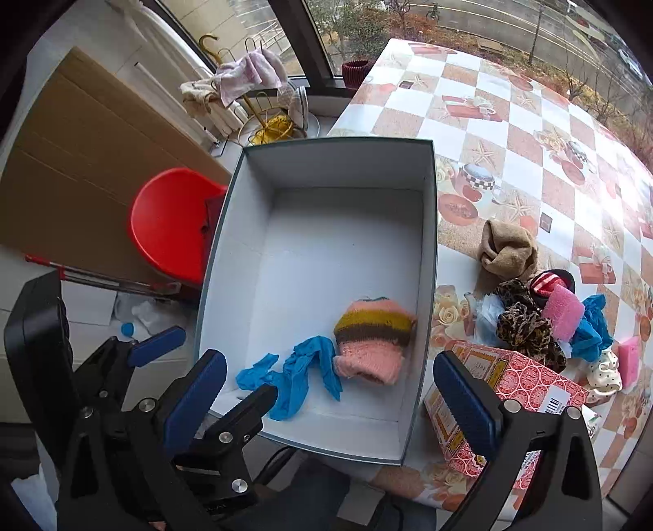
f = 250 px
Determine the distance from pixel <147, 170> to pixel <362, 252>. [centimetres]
around 77.1 cm

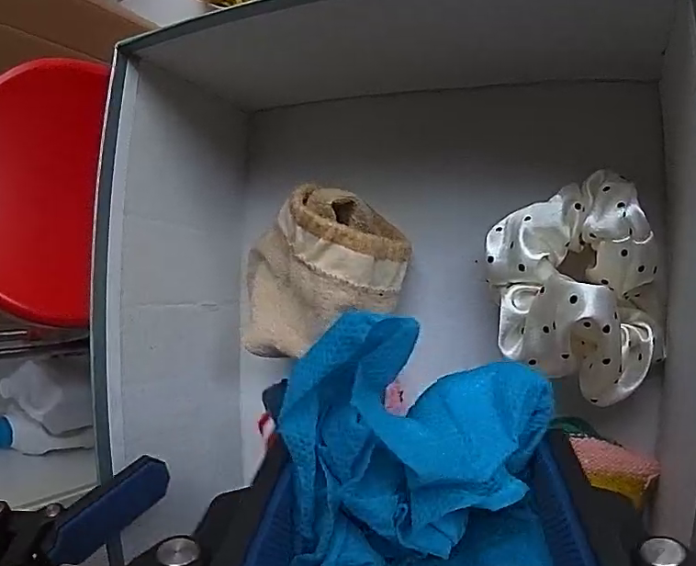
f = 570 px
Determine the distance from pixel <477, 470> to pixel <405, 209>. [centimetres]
around 15.5 cm

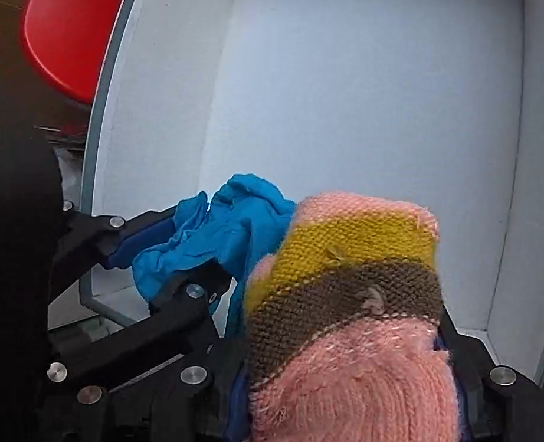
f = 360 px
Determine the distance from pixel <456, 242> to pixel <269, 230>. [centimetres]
around 11.3 cm

